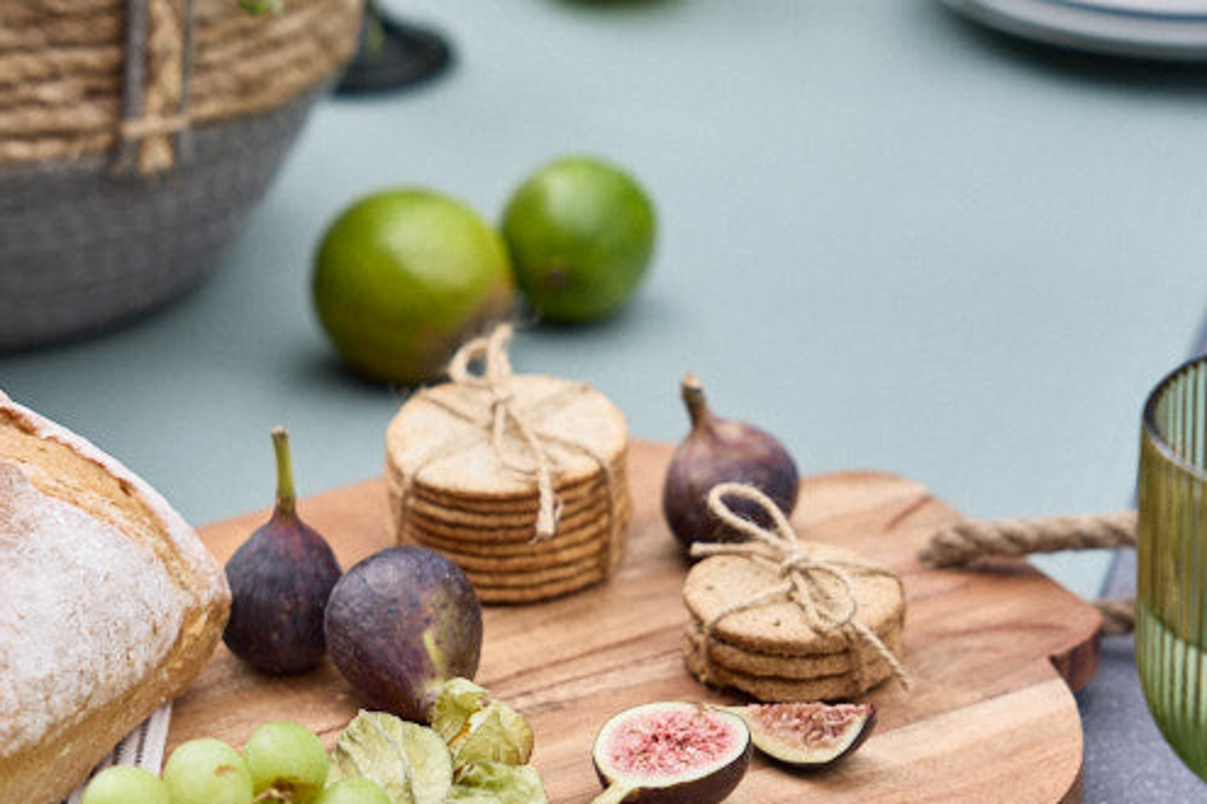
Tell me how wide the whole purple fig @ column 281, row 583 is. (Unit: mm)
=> 27 mm
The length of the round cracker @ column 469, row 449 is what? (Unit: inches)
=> 2.6 in
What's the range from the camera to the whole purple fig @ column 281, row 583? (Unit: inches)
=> 38.6 in
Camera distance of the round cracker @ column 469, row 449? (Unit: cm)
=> 103.2 cm
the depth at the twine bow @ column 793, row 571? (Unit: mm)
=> 977 mm
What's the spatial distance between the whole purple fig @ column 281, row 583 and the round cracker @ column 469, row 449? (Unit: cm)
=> 7.8 cm
